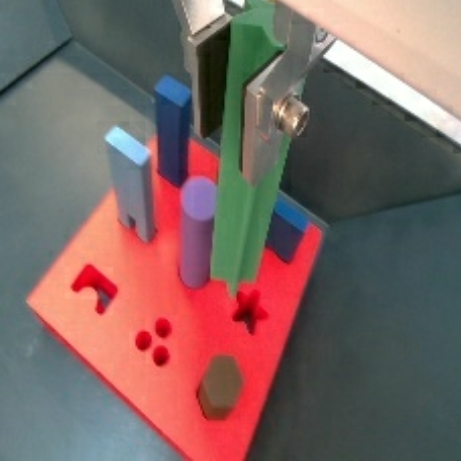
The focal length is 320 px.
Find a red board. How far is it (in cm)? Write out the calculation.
Location: (160, 377)
Edge pixels: (47, 271), (282, 353)
Size in pixels = √((282 − 47)² + (353 − 271)²) = 249 px
True size ≈ 24.3 cm
Distance from the camera = focal length × true size ÷ size in pixels = 320 × 24.3 ÷ 249 = 31.2 cm
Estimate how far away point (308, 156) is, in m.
0.426
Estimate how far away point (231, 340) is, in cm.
31.1
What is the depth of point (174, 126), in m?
0.321
